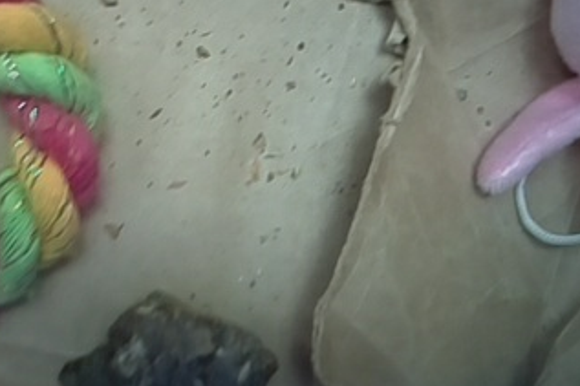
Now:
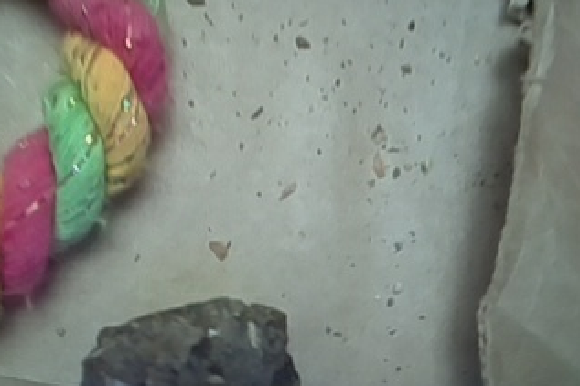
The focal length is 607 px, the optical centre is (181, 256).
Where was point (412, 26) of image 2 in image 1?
[302, 46]
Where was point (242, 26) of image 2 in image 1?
[151, 31]
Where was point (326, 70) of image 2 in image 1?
[221, 80]
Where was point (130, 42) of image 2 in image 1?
moved
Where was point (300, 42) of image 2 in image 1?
[201, 52]
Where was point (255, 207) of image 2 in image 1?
[147, 198]
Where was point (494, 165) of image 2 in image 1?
[352, 178]
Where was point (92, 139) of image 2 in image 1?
moved
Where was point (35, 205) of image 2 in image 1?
moved
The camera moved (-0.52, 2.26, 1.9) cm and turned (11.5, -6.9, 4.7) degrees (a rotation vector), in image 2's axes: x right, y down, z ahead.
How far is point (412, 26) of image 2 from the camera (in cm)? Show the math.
In image 1: (302, 46)
Lens distortion: small
With the camera's turn undone = (302, 46) rotated by (-11.5, 6.9, -4.7) degrees = (360, 159)
Parallax in y = 159 − 26 = 133 px
Pixels from centre = 159 − 256 = -97 px
Depth = (focal length × move down − pixels from centre × move ahead) / parallax = (607 × 2.26 − (-97) × 1.9) / 133 = (1371.82 − (-184.3)) / 133 = 1556.12 / 133 = 11.7 cm
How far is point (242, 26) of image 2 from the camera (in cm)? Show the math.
In image 1: (151, 31)
Lens distortion: small
With the camera's turn undone = (151, 31) rotated by (-11.5, 6.9, -4.7) degrees = (211, 162)
Parallax in y = 162 − 26 = 136 px
Pixels from centre = 162 − 256 = -94 px
Depth = (focal length × move down − pixels from centre × move ahead) / parallax = (607 × 2.26 − (-94) × 1.9) / 136 = (1371.82 − (-178.6)) / 136 = 1550.42 / 136 = 11.4 cm
